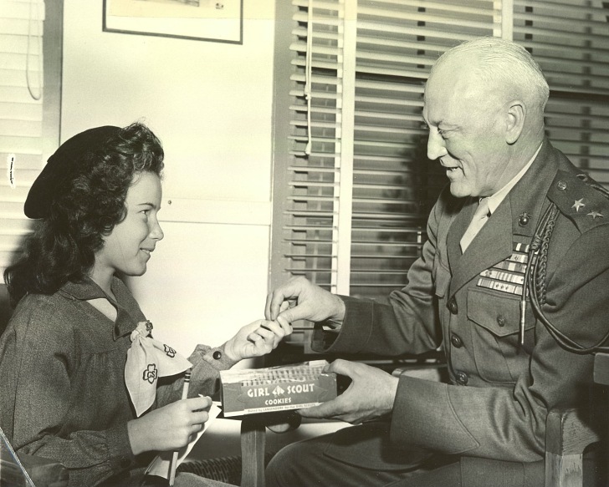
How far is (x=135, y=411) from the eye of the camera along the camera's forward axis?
1.69m

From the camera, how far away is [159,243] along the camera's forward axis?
2.34 m

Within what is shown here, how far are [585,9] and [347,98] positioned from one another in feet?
4.22

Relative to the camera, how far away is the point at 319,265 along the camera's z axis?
251cm

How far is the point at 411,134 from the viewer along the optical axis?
263cm

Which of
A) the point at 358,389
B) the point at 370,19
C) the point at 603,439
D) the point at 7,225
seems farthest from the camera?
the point at 370,19

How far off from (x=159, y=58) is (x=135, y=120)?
256 millimetres

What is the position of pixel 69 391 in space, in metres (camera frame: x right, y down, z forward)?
(-0.59, 0.37, 1.52)

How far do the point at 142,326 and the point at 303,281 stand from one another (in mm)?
501

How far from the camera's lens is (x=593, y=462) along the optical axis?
4.64 ft

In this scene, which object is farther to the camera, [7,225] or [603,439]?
[7,225]

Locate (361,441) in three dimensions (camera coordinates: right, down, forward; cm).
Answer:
(18, 61, 187)

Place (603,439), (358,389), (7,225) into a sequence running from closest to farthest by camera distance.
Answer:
(603,439), (358,389), (7,225)

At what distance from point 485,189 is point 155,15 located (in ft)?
4.64

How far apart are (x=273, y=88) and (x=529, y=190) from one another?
46.5 inches

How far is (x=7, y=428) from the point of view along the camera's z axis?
1.44m

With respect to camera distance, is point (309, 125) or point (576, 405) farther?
point (309, 125)

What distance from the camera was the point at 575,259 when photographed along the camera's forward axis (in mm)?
1435

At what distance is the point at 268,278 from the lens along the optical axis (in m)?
2.45

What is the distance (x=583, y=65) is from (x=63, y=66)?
7.47 feet

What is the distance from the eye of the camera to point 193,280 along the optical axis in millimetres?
2391

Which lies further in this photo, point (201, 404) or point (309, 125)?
point (309, 125)

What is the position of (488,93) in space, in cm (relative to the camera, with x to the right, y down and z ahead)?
(47, -38, 154)
